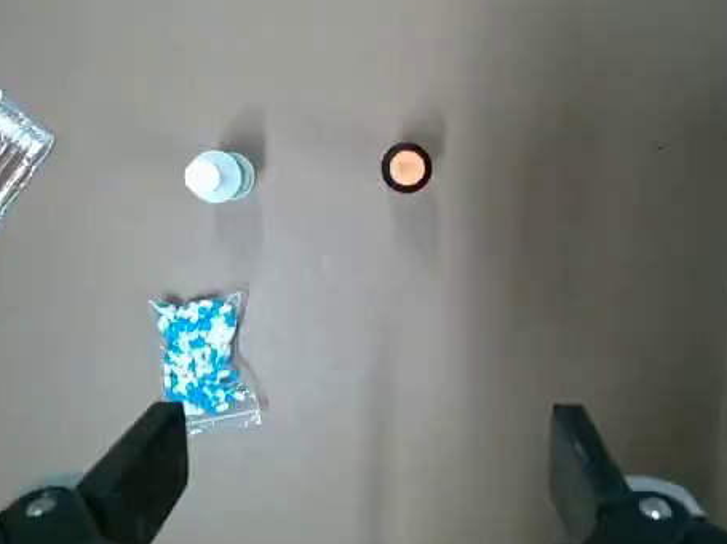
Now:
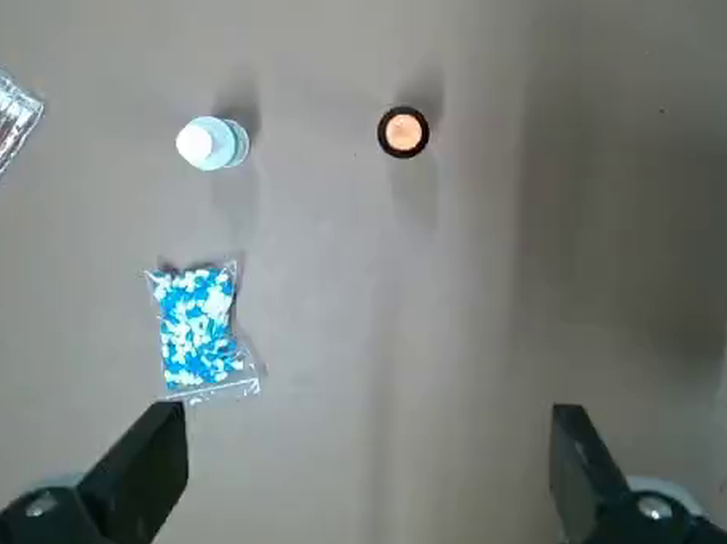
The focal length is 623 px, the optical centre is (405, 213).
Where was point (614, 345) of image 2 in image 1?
[613, 378]
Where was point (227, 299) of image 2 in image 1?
[230, 329]
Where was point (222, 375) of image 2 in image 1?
[224, 406]
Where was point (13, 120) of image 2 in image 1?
[24, 151]
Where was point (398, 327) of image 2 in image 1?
[399, 359]
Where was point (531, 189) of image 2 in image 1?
[531, 223]
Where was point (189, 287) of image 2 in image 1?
[192, 318]
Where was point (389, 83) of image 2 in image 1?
[392, 120]
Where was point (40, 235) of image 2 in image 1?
[46, 265]
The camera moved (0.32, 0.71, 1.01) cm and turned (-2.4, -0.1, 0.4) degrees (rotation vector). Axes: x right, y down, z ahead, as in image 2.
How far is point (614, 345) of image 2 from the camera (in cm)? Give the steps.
Same point in image 1: (613, 378)
Lens distortion: small
Without the rotation = (613, 378) rotated by (2.4, 0.1, -0.4) degrees = (613, 349)
Parallax in y = 349 − 345 = 4 px, too small to triangulate
Depth ≈ 62.3 cm
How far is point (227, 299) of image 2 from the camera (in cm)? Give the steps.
Same point in image 1: (230, 329)
Lens distortion: small
Without the rotation = (230, 329) rotated by (2.4, 0.1, -0.4) degrees = (233, 303)
Parallax in x = 233 − 227 = 6 px, too small to triangulate
Depth ≈ 59.7 cm
